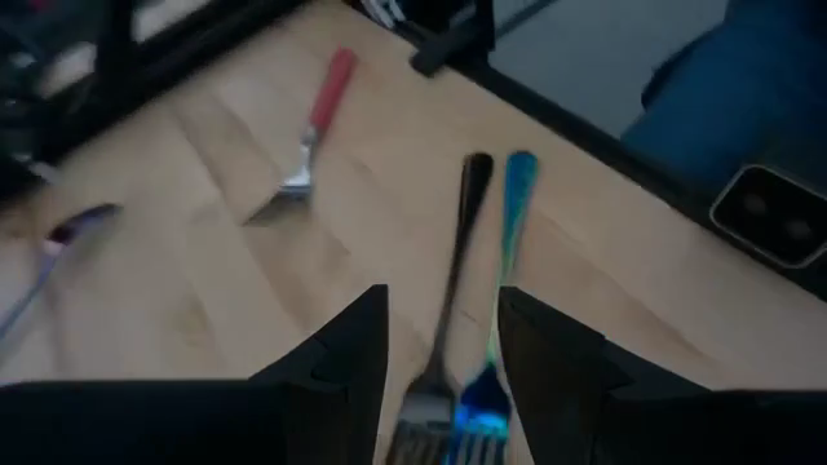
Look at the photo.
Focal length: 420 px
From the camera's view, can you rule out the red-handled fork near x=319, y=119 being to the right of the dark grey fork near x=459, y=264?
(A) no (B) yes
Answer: (B) yes
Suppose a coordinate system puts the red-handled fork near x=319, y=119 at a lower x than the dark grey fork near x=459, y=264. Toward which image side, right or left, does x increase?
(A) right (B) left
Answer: (A) right
